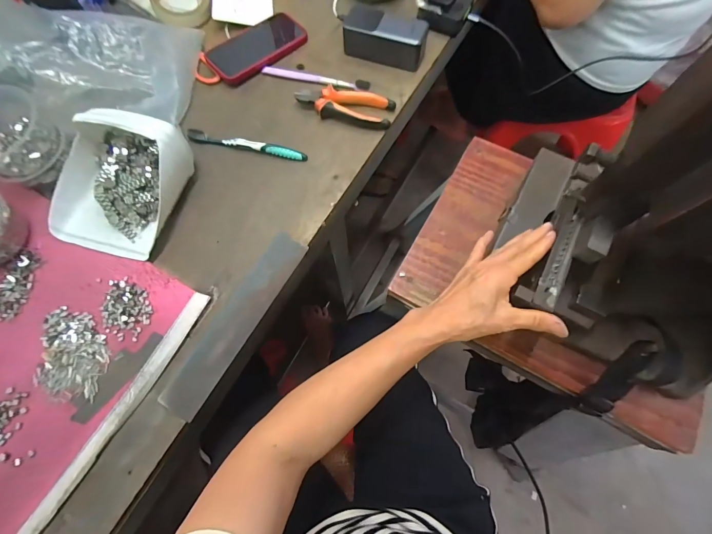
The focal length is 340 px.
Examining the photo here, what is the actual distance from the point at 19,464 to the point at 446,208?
0.606 m

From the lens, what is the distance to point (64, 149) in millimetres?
471

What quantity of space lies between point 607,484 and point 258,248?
1132mm

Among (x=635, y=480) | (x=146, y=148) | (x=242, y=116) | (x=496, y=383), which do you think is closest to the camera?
(x=146, y=148)

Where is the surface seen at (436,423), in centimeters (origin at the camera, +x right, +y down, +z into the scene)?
(12.3, 24.1, 52.0)

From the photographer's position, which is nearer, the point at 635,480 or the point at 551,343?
the point at 551,343

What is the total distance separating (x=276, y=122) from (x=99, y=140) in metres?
0.243

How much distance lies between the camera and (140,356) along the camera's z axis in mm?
400

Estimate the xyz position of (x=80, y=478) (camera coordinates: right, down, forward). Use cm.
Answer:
(-30.0, 23.0, 36.8)

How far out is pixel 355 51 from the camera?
564 millimetres

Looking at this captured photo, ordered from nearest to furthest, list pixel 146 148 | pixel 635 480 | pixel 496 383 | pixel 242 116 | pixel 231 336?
1. pixel 231 336
2. pixel 146 148
3. pixel 242 116
4. pixel 496 383
5. pixel 635 480

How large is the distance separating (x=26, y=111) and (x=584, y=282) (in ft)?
2.395

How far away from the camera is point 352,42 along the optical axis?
1.819 ft

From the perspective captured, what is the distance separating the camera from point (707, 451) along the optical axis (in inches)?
38.36

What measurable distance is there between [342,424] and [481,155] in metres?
0.448

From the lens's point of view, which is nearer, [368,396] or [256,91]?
[368,396]

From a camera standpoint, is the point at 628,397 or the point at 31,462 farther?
the point at 628,397

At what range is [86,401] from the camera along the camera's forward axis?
0.387 m

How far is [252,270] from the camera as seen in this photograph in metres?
0.443

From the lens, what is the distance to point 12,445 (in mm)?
378

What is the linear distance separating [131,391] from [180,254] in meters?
0.173

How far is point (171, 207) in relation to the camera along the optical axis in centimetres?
43.9

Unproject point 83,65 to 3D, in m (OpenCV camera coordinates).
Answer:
(-0.389, -0.286, 0.483)
